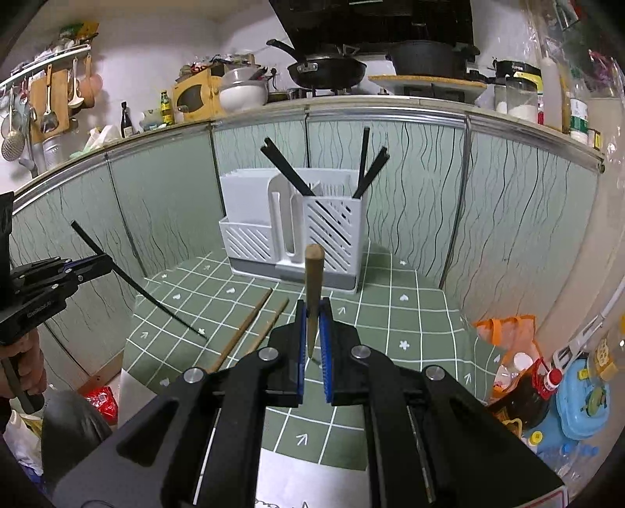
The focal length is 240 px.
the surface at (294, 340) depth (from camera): 9.0 cm
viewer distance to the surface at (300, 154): 70.3 cm
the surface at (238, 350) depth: 29.7 cm
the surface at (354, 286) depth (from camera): 37.9 cm
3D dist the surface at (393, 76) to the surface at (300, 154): 41.0 cm
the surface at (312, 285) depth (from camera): 10.1 cm
